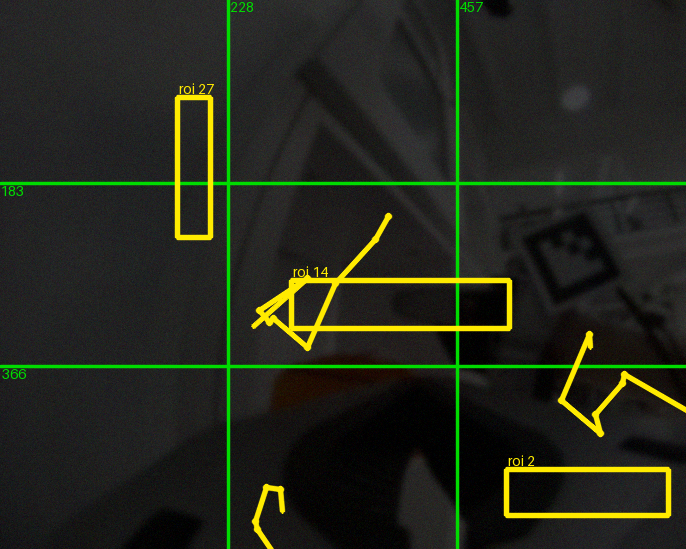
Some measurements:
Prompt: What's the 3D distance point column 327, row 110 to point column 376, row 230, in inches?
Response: 6.8 inches

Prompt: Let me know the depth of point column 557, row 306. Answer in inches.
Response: 4.0 inches

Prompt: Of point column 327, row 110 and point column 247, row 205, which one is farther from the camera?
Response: Point column 327, row 110

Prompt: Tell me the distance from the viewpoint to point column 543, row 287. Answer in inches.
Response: 4.3 inches

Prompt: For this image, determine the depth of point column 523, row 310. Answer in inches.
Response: 4.8 inches

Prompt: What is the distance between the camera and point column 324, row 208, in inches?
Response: 10.3 inches

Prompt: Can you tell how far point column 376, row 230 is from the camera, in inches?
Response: 11.7 inches

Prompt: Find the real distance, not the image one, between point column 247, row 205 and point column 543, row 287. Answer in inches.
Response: 6.7 inches

